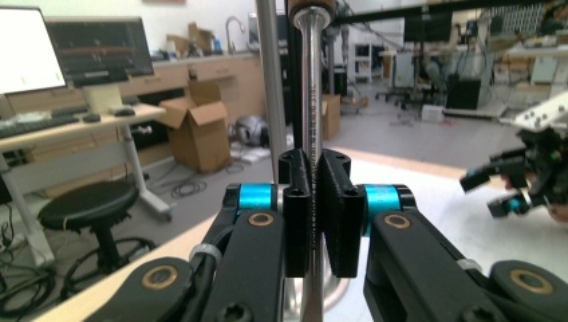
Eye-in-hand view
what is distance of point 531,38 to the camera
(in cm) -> 334.4
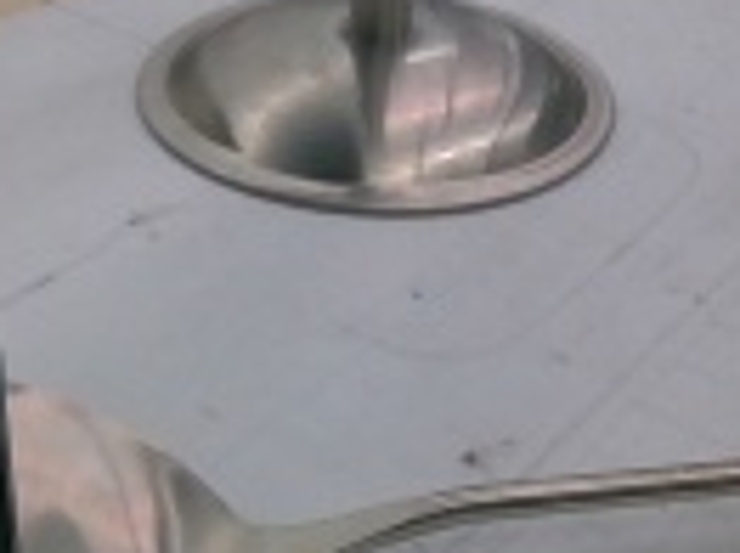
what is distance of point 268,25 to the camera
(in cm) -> 40.7
